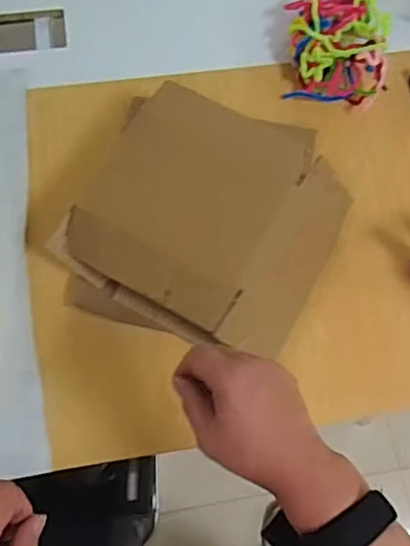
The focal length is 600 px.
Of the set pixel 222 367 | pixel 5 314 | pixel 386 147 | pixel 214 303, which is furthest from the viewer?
pixel 386 147

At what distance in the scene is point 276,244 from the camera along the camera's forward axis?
66.5 centimetres

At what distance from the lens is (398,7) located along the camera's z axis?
2.959ft

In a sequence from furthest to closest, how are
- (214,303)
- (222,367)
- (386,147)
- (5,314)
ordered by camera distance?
(386,147)
(5,314)
(214,303)
(222,367)

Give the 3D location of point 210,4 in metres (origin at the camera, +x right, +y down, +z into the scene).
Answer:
(0.007, -0.393, 0.863)

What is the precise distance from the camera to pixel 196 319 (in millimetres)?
638

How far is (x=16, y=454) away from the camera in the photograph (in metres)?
0.675

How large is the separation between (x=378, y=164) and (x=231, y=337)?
336 millimetres

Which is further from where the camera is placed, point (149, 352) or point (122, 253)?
point (149, 352)

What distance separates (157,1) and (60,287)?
1.470ft

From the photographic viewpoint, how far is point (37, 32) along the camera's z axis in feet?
2.856

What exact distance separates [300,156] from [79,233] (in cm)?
26.6

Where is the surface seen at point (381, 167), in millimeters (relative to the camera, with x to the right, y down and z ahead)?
(238, -143, 800)

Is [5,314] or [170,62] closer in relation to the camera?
[5,314]

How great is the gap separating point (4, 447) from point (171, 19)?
0.620m

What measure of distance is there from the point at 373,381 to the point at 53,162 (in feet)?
1.595

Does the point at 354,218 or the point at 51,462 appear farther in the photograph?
the point at 354,218

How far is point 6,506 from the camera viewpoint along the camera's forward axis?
16.05 inches

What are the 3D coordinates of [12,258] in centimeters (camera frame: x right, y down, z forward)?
(-23.3, -1.8, 72.9)

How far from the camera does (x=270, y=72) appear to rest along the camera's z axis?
0.832 meters

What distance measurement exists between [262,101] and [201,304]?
13.15 inches

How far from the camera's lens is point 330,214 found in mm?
705

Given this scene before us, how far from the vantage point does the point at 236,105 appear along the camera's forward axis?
813 mm
